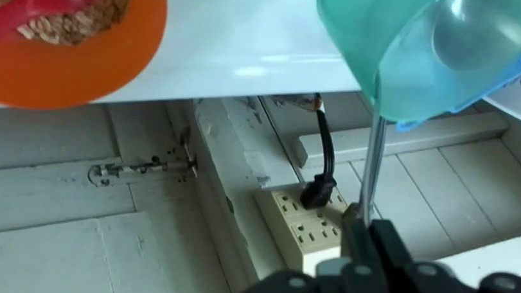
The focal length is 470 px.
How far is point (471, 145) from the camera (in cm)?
76.4
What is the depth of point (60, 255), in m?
0.477
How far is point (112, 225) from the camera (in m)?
0.513
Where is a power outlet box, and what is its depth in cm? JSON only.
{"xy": [306, 230], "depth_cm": 46.6}
